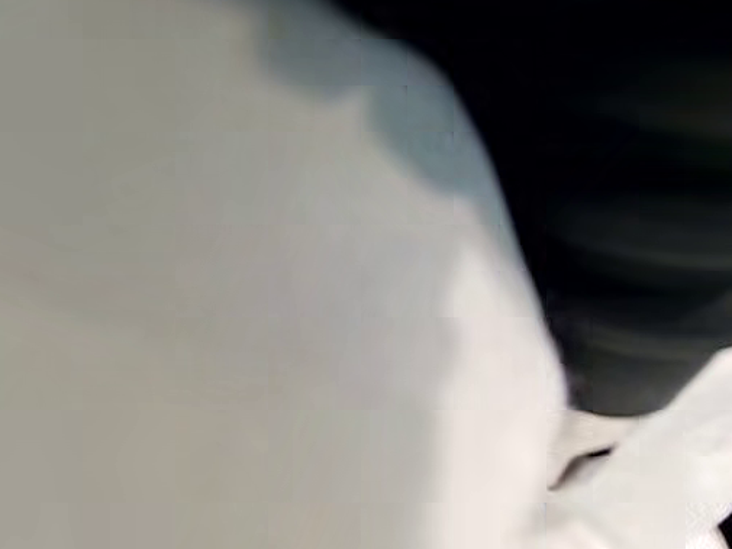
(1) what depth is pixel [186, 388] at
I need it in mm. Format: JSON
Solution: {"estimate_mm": 76}
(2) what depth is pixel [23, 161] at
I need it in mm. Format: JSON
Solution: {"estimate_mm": 82}
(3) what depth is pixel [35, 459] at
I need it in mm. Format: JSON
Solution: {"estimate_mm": 63}
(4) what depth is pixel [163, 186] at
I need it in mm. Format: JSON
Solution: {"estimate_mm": 89}
